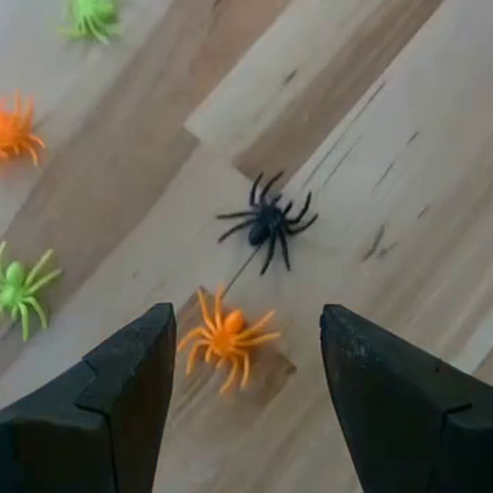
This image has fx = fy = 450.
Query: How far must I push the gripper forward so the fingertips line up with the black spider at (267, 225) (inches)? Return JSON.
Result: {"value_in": 2.1}
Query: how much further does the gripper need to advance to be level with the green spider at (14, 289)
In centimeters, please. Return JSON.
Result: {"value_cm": 4.8}
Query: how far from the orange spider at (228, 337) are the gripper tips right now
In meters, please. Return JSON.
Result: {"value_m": 0.044}
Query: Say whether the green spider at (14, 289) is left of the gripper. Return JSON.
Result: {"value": true}
